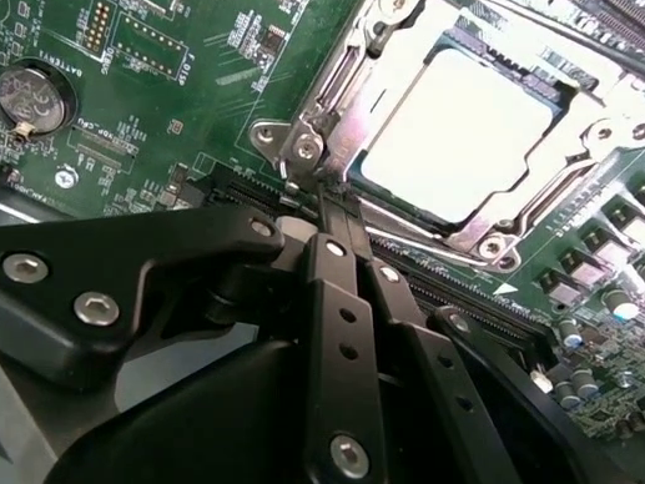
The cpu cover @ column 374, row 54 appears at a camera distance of 132 millimetres.
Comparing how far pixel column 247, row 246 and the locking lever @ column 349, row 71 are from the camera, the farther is the locking lever @ column 349, row 71.
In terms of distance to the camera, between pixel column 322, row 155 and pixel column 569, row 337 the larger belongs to pixel column 569, row 337.
